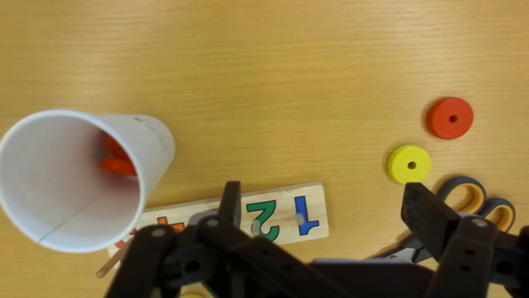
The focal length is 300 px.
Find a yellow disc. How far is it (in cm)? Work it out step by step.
Position in the image: (410, 162)
Edges: (388, 167), (431, 161)
Apparent span = sqrt((431 - 388)^2 + (167 - 161)^2) = 43 px
Actual span: about 3.8 cm
Distance from the camera = focal length * actual span / apparent span = 300 * 3.8 / 43 = 26.5 cm
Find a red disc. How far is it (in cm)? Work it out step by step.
Position in the image: (451, 114)
Edges: (450, 97), (450, 139)
Apparent span = 139 - 97 = 42 px
Actual span: about 3.6 cm
Distance from the camera = focal length * actual span / apparent span = 300 * 3.6 / 42 = 25.7 cm
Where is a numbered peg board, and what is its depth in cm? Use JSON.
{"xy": [270, 206], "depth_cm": 28.5}
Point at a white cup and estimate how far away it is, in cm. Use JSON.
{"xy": [74, 204], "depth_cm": 22.2}
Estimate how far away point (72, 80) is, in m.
0.271
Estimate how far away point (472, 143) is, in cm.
27.6
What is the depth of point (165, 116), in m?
0.277
